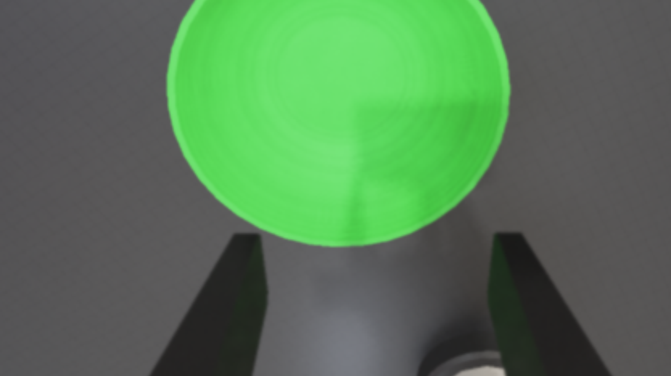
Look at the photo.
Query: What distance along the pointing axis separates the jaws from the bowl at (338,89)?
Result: approx. 0.197m
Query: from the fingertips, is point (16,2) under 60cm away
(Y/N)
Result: Y
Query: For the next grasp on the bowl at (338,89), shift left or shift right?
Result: left
